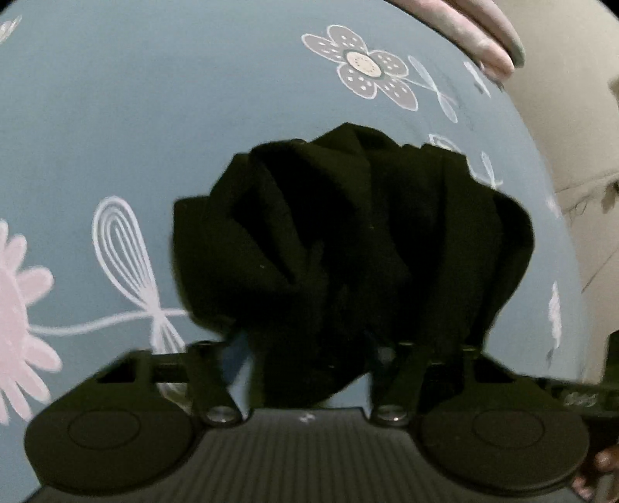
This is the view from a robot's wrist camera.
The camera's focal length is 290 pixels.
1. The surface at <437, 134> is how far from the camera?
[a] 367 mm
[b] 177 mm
a
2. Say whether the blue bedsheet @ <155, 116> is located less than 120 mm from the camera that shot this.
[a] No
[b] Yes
a
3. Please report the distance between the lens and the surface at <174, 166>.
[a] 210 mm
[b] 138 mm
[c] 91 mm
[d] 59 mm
a
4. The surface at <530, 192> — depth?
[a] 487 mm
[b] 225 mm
a
